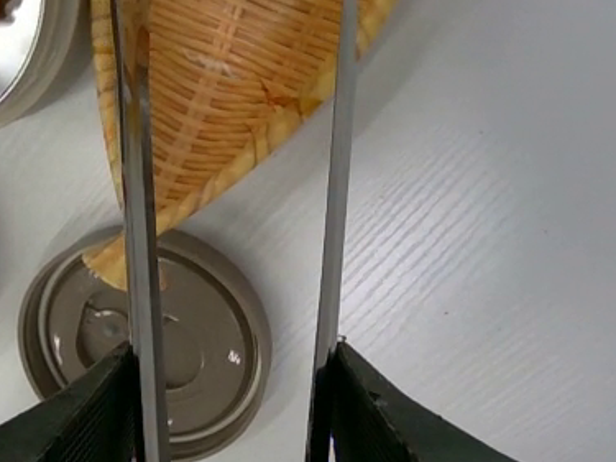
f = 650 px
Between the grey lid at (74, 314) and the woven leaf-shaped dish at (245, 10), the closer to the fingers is the woven leaf-shaped dish.
